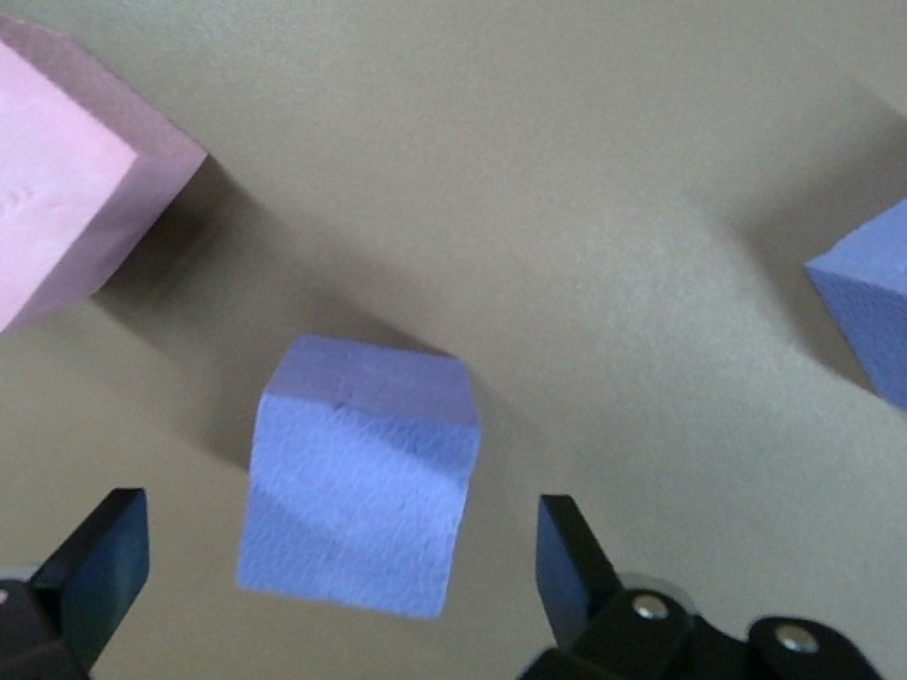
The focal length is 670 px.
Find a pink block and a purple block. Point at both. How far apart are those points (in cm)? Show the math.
Pink block: pixel (5, 167), depth ≈ 16.6 cm
Purple block: pixel (367, 432), depth ≈ 17.5 cm
Difference across the image ≈ 11.4 cm
Depth difference = 17.5 − 16.6 = 0.9 cm
Straight-line distance = √(difference across the image² + depth difference²) = √(11.4² + 0.9²) = 11.4 cm
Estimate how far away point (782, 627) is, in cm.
9.8
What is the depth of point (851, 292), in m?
0.205
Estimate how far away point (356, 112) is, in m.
0.220
